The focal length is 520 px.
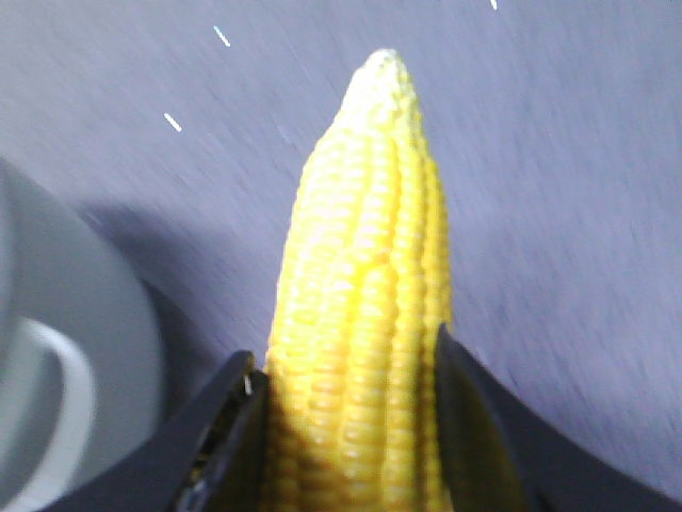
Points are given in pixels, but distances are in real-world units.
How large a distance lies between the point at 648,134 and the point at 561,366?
0.167 m

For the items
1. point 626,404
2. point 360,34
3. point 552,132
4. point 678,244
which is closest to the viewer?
point 626,404

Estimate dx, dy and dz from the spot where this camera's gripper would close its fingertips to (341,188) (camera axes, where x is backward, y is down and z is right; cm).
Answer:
(-1.0, -4.5, -0.2)

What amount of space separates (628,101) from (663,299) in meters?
0.143

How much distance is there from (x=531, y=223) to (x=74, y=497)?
0.294m

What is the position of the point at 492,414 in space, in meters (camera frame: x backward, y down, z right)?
(-0.083, 0.027, 0.024)

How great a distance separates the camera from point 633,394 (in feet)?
0.847

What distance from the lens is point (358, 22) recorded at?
0.441 m

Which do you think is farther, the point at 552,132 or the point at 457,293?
the point at 552,132

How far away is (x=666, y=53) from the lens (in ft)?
1.194

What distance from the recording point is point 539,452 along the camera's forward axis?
0.243 ft

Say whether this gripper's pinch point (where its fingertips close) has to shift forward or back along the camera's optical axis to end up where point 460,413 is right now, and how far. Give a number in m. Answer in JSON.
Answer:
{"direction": "back", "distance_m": 0.022}

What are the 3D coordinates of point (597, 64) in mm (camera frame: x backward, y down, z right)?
(-370, -125, 181)

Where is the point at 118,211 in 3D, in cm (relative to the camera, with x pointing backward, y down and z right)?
(-38.0, -2.3, -15.8)

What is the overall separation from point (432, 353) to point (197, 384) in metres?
0.221

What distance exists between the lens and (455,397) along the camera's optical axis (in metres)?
0.098

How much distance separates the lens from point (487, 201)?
1.082 feet

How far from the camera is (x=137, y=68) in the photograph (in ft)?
1.513

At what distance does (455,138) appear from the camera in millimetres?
361

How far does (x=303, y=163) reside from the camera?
373mm

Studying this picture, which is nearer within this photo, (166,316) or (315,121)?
(166,316)

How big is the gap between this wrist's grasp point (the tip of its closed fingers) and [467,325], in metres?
0.188

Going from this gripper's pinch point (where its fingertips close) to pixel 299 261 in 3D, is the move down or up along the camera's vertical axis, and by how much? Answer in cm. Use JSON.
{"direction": "up", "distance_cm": 2.8}

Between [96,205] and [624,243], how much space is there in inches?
13.84

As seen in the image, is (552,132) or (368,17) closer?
(552,132)

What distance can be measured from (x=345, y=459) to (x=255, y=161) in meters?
0.310

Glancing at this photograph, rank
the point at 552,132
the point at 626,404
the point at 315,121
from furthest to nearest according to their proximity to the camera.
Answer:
the point at 315,121, the point at 552,132, the point at 626,404
